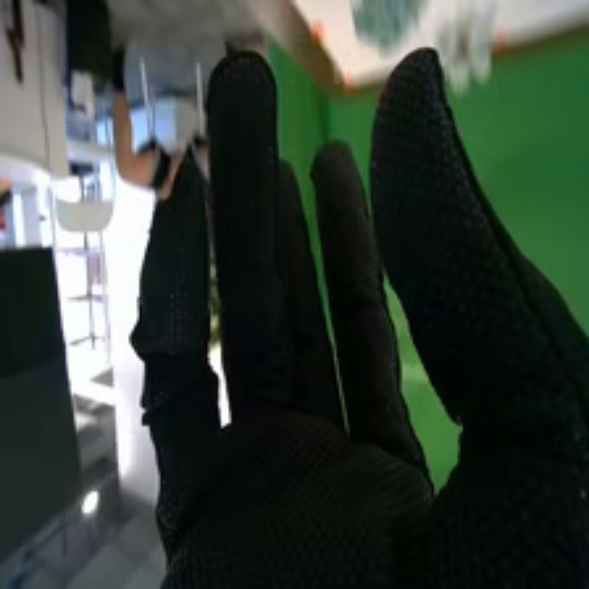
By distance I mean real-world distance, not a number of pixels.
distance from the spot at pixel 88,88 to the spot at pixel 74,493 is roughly 1511 mm
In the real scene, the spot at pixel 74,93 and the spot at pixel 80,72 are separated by 75 mm, point to point.
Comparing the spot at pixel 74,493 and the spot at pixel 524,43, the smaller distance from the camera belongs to the spot at pixel 524,43.
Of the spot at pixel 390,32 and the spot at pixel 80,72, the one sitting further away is the spot at pixel 80,72.
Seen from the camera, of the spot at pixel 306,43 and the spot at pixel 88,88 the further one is the spot at pixel 88,88.
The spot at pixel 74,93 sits 1647 mm from the camera.
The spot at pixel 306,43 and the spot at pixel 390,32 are 101 mm apart.
